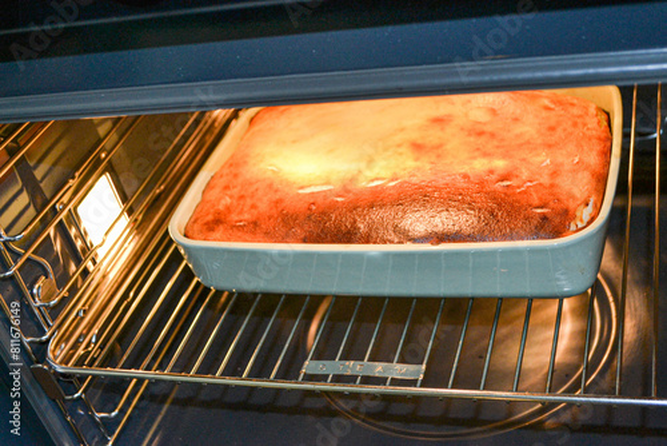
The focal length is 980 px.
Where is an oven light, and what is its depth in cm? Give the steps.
Pixel: (102, 214)
Opposite edges: (102, 176), (103, 255)
Span in pixels = √((103 - 102)² + (255 - 176)²) = 79 px
Real span ≈ 6.7 cm
Depth = focal length · real span / span in pixels = 980 · 6.7 / 79 = 83.1 cm
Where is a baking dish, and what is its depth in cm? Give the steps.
Pixel: (402, 262)
Opposite edges: (186, 258), (602, 242)
Span in pixels = √((602 - 186)² + (258 - 242)²) = 416 px
Real span ≈ 31.3 cm
Depth = focal length · real span / span in pixels = 980 · 31.3 / 416 = 73.7 cm
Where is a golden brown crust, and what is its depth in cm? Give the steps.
Pixel: (414, 172)
Opposite edges: (206, 188), (606, 156)
Span in pixels = √((606 - 206)² + (188 - 156)²) = 401 px
Real span ≈ 31.9 cm
Depth = focal length · real span / span in pixels = 980 · 31.9 / 401 = 78.0 cm
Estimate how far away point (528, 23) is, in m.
0.541
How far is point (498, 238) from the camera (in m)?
0.726
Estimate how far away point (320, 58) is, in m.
0.564
